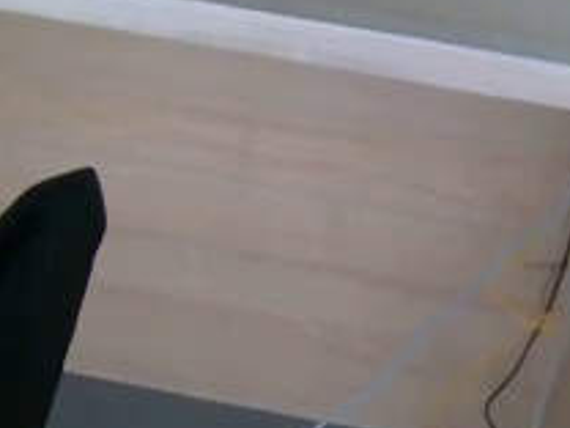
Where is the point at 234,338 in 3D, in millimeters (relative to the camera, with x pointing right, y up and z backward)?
(-60, -165, -1206)

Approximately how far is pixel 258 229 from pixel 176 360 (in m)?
0.309

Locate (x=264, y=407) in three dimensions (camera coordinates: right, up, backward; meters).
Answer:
(-0.022, -0.275, -1.295)

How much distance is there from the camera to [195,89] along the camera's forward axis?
94.2cm

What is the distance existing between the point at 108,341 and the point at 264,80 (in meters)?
0.525

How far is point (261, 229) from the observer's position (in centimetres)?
105.5

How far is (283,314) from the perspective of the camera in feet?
3.756

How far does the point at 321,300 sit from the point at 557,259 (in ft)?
0.969

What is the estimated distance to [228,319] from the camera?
1182mm

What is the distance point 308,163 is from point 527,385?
412 millimetres

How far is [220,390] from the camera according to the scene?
1294 mm

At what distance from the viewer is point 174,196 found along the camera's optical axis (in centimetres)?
105.2

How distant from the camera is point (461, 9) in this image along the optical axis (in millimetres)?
323

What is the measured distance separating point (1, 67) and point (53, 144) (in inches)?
4.02

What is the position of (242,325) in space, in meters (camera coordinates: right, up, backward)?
(-0.048, -0.144, -1.183)

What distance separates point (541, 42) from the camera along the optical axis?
1.001ft

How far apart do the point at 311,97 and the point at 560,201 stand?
27.8cm

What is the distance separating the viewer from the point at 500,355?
1095mm
